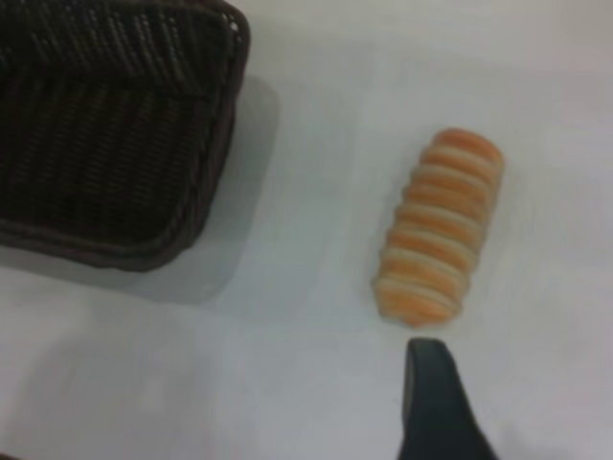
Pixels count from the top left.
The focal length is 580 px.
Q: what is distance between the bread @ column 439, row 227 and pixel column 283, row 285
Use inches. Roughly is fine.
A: 5 inches.
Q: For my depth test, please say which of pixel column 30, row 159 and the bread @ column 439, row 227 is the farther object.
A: Pixel column 30, row 159.
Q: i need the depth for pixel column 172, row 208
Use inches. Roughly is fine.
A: 19 inches.
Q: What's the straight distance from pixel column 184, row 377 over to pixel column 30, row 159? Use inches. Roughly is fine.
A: 9 inches.
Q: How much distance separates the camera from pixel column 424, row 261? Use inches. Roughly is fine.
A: 15 inches.
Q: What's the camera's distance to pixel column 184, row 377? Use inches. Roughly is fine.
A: 17 inches.
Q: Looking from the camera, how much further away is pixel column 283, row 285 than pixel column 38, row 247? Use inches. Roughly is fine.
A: 2 inches.
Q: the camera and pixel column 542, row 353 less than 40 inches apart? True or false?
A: True.
